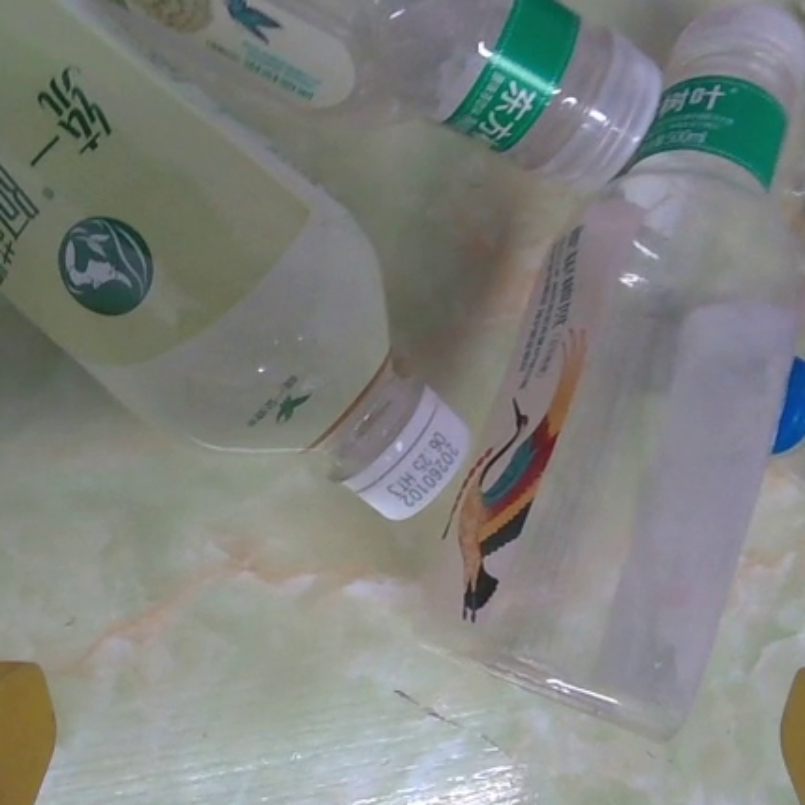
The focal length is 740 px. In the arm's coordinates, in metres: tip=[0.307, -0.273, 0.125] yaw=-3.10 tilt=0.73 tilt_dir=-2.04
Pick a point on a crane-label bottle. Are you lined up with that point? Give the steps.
Crane-label bottle: pixel (614, 447)
Going straight down, the gripper lands at: (256, 580)
Gap right in the picture ≈ 0.066 m
Gap up in the picture ≈ 0.033 m
Picture right, in the arm's axes = (cos(yaw), sin(yaw)) = (cos(-3.10), sin(-3.10)) = (-0.999, -0.042)
Picture up, in the arm's axes = (-sin(yaw), cos(yaw)) = (0.042, -0.999)
Move = gap right × picture right + gap up × picture up = 0.066 × (-0.999, -0.042) + 0.033 × (0.042, -0.999) = (-0.065, -0.036) m
New position = tip + move = (0.307, -0.273) + (-0.065, -0.036) = (0.242, -0.309) m
Length of the move = √((-0.065)² + (-0.036)²) = 0.074 m
Lined up (within 0.02 m)? 0.074 ≥ 0.02, so no
